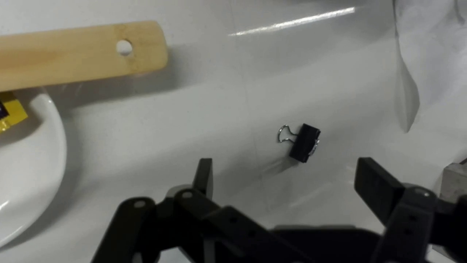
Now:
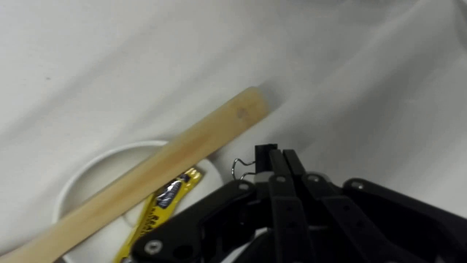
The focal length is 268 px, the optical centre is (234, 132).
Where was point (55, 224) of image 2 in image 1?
out of view
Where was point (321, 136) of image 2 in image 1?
[233, 148]
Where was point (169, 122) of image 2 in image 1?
[16, 28]
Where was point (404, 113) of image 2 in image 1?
[329, 162]
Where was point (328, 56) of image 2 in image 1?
[267, 56]
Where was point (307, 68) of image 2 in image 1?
[239, 57]
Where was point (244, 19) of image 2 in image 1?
out of view
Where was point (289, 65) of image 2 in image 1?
[219, 41]
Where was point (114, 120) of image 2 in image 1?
out of view
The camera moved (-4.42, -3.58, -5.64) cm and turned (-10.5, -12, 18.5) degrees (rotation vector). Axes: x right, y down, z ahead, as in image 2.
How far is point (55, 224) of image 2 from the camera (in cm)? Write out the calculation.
In image 1: out of view, so can't triangulate
Depth by eye ~ 16.7 cm
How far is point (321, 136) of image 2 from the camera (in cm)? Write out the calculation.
In image 1: (233, 148)
Lens distortion: small
Without the rotation = (233, 148) rotated by (10.5, 12, -18.5) degrees = (287, 89)
Parallax in y = 89 - 136 = -47 px
Pixels from centre = 89 - 132 = -43 px
Depth = (focal length * move down - pixels from centre * move ahead) / parallax = (268 * (-3.58) - (-43) * (-5.64)) / (-47) = (-959.44 - 242.52) / (-47) = -1201.96 / (-47) = 25.6 cm
